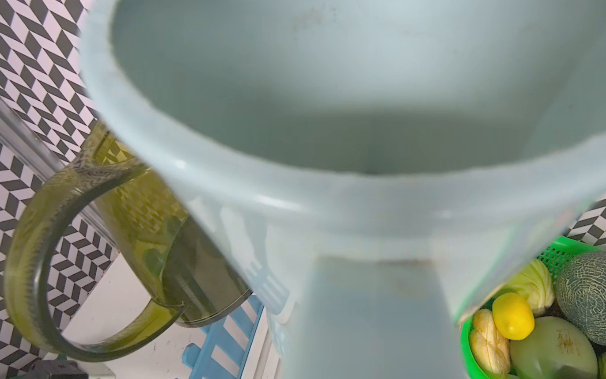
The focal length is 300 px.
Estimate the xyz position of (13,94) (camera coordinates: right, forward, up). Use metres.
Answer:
(-0.443, 0.497, 0.136)

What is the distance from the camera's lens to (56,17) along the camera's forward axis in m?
0.382

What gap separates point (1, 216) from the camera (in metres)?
0.558

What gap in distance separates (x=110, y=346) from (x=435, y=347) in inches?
8.89

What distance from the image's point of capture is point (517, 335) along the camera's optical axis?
37.3 centimetres

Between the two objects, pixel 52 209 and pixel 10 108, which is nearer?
pixel 52 209

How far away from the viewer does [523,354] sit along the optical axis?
1.210ft

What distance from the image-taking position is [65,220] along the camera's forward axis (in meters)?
0.153

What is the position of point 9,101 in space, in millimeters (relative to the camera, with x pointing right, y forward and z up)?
(-458, 510, 129)

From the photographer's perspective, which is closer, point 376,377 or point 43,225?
point 376,377

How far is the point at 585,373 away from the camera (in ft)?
1.084

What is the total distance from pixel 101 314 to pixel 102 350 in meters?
0.473

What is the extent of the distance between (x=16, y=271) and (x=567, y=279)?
0.554m

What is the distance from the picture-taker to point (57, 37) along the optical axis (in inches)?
15.83

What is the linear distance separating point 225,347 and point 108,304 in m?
0.294

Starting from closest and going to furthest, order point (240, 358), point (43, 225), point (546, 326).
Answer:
point (43, 225)
point (546, 326)
point (240, 358)

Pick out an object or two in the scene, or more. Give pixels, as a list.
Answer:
- pale blue container [393,77]
- olive-green container [173,247]

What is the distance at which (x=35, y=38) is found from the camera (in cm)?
41.1
